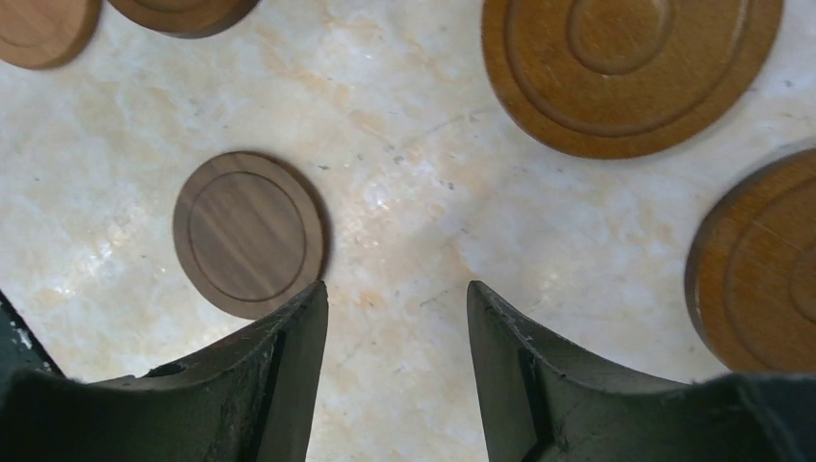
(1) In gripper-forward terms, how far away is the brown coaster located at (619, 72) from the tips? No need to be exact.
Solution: ~0.08 metres
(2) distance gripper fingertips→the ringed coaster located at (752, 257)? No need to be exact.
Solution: ~0.15 metres
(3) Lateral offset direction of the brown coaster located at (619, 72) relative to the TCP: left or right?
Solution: right
